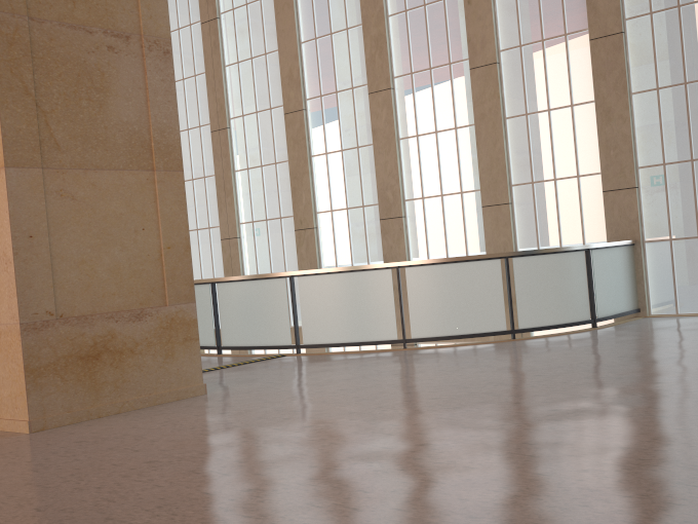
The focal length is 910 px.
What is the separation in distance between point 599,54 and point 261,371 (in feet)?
35.5

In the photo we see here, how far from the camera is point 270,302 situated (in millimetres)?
19533

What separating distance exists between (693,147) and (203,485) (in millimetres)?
15264

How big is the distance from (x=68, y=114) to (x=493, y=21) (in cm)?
1296

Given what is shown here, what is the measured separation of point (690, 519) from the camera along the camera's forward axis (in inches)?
233

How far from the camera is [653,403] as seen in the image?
10.1 metres

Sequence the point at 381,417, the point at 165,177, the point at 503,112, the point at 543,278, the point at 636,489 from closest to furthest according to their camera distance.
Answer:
the point at 636,489, the point at 381,417, the point at 165,177, the point at 543,278, the point at 503,112

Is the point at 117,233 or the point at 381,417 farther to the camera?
the point at 117,233

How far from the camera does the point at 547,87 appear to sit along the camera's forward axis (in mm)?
21879

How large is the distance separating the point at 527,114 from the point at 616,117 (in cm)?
236

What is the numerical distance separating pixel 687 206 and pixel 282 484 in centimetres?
1479

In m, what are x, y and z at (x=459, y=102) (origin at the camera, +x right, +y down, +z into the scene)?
(2.85, -4.13, 23.53)

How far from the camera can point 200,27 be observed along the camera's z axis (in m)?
29.7

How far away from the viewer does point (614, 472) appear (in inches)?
287

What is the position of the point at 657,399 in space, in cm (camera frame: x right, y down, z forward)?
(351, 156, 1032)

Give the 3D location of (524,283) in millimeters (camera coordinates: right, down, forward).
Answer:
(3515, 423, 18238)

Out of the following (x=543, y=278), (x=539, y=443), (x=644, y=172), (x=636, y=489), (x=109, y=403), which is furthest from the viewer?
(x=644, y=172)

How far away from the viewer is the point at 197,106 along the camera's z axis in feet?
98.4

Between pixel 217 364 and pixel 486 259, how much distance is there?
5922 millimetres

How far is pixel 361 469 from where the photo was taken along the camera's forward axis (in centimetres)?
819

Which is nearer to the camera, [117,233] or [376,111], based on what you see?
[117,233]

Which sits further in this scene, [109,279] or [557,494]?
[109,279]

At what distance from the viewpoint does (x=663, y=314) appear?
66.8 feet
